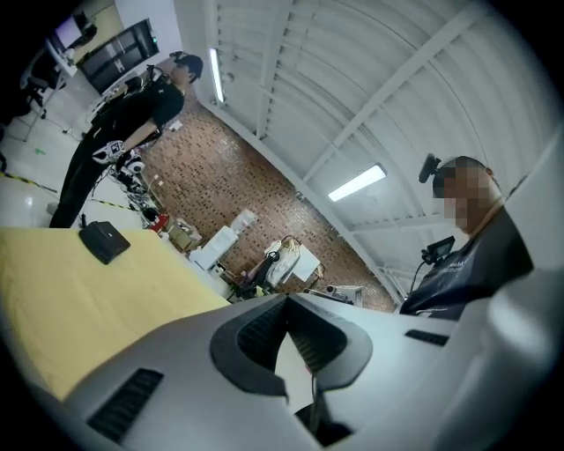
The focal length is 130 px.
1. What distance is the point at x=286, y=245 from the camera at in meters?
Depth: 2.2 meters.
2. From the camera, how far is the point at x=334, y=151 in meters?
That's 1.8 meters.
3. Of the point at x=183, y=200 and the point at x=393, y=229, which has the smaller depth?
The point at x=393, y=229 is the nearer one.
4. Tell me which of the point at x=382, y=120 and the point at x=295, y=178 sits nearer to the lens.
The closer one is the point at x=382, y=120.
5. Is the point at x=272, y=239 out past 4 meters from the camera?
no
6. Straight-line distance, the point at x=286, y=245 to the point at x=183, y=200 in meters?
I'd say 2.2 meters.
